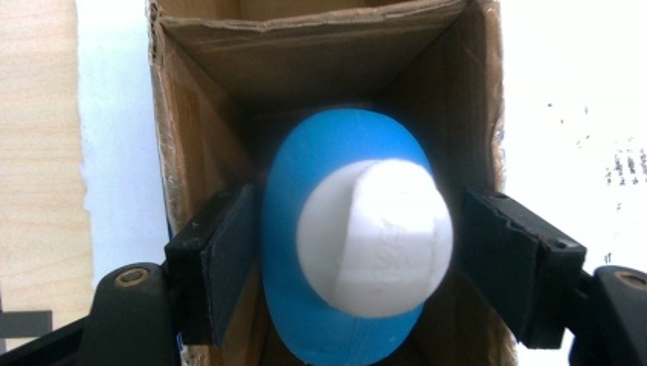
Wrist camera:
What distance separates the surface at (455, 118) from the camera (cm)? 11.9 centimeters
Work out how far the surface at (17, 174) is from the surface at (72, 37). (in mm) 114 millimeters
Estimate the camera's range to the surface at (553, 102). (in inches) 10.5 inches
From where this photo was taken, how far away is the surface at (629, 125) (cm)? 27.1 centimeters
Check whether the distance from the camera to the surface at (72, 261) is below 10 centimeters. no
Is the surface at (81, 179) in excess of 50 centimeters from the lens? no
